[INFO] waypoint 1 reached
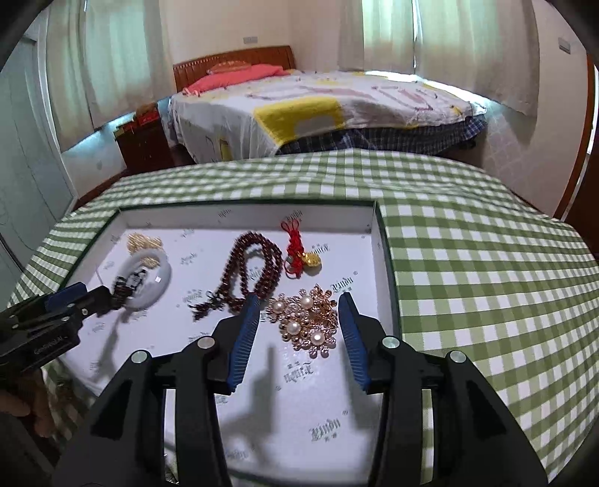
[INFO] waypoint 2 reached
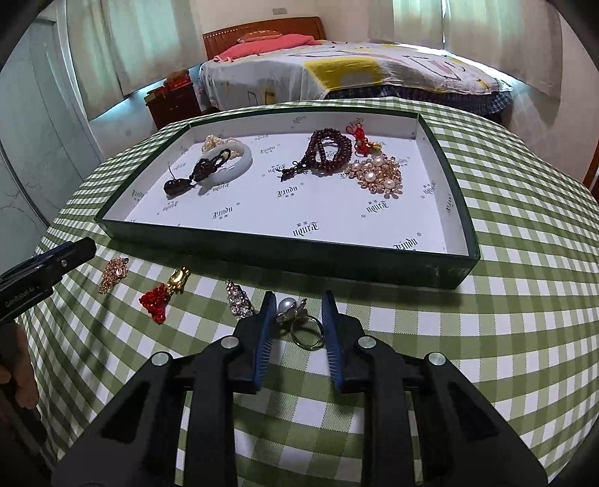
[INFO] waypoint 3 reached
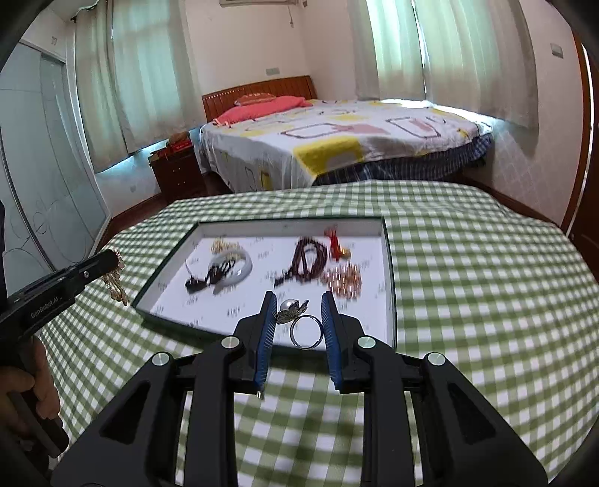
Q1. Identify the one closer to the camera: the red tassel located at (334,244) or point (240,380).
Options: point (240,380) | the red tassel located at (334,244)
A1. point (240,380)

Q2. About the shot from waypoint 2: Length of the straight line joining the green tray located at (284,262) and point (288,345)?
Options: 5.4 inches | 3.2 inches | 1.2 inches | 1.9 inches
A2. 1.9 inches

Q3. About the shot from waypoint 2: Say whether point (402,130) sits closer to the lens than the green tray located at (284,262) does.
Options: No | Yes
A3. No

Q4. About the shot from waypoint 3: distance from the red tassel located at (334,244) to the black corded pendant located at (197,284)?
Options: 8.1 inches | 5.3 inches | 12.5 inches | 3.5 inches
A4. 8.1 inches

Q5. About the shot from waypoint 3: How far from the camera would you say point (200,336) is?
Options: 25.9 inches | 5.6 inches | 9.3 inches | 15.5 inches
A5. 9.3 inches

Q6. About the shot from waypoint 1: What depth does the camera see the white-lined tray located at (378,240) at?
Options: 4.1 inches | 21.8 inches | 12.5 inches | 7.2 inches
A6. 7.2 inches

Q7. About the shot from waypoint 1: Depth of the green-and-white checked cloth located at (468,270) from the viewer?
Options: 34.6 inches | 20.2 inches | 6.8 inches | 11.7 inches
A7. 6.8 inches

